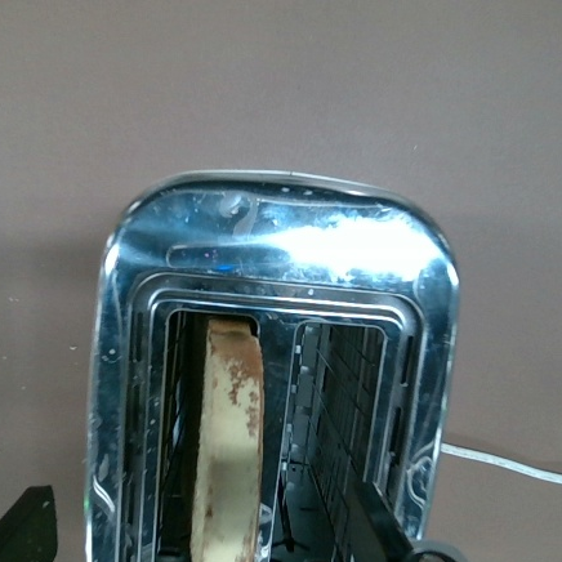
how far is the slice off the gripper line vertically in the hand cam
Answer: Up by 8 millimeters.
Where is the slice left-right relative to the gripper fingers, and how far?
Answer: Right by 8 millimeters.
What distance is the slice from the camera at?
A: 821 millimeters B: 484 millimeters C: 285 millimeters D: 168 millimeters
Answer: D: 168 millimeters
